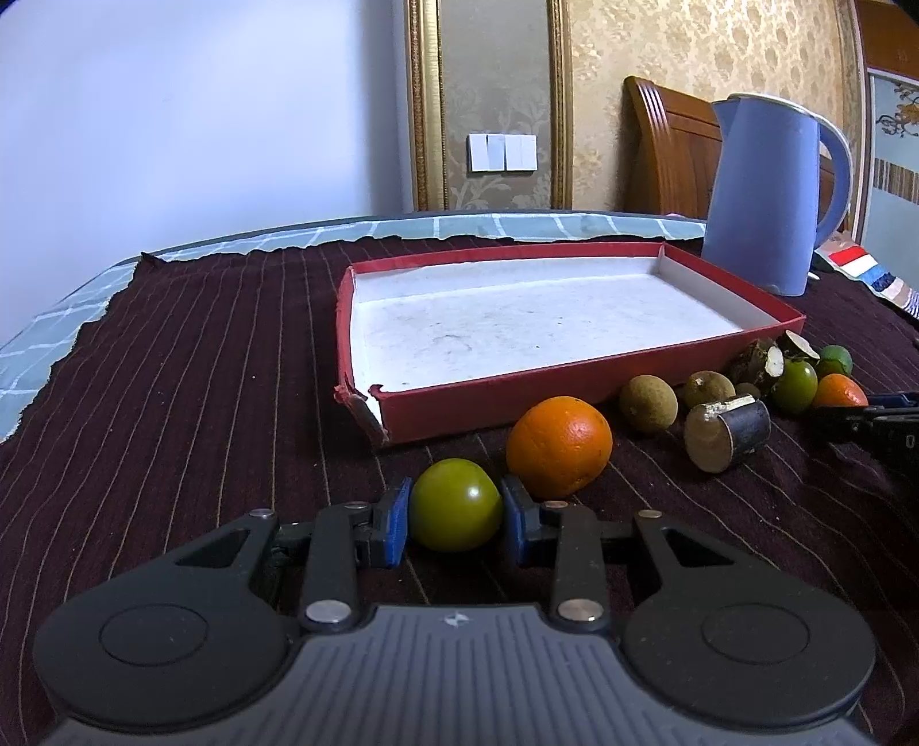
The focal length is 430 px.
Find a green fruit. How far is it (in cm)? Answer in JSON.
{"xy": [454, 503], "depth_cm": 12.8}
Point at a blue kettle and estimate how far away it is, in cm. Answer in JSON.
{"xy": [764, 231], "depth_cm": 36.1}
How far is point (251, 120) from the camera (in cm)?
73.3
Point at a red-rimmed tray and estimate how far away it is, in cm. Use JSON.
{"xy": [451, 340], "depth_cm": 28.1}
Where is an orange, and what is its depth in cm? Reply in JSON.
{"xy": [560, 446], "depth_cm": 15.0}
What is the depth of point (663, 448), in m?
0.189
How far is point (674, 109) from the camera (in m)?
0.940
